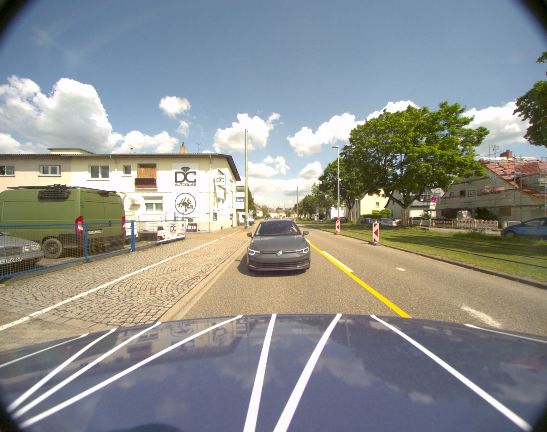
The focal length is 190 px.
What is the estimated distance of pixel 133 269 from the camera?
5981 millimetres

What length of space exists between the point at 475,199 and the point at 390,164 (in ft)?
43.7

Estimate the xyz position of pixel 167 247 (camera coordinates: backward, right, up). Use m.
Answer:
(-10.09, -5.62, -1.53)

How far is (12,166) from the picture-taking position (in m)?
18.0

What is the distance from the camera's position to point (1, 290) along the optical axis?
4.11 m

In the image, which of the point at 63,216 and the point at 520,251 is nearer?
the point at 63,216

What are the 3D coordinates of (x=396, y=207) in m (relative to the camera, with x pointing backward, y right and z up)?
(-46.13, 29.31, 2.59)

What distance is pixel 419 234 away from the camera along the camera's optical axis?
55.8 ft

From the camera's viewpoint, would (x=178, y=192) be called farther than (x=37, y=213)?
Yes

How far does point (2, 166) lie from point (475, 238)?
39975 millimetres

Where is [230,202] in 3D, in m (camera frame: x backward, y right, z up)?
(-24.86, -5.69, 2.05)

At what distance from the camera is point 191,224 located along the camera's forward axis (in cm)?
1786

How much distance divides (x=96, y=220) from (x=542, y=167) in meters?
43.0

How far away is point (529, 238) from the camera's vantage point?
1163 cm

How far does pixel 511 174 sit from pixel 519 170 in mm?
3713

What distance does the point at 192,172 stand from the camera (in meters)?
17.9

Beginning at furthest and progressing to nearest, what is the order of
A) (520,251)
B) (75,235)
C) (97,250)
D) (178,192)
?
(178,192)
(520,251)
(97,250)
(75,235)

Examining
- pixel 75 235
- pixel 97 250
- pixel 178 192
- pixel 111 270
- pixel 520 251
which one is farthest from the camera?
pixel 178 192

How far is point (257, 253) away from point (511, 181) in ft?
119

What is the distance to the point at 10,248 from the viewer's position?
4.38 metres

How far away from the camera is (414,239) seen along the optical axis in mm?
13804

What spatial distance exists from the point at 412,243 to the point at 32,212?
56.3 feet
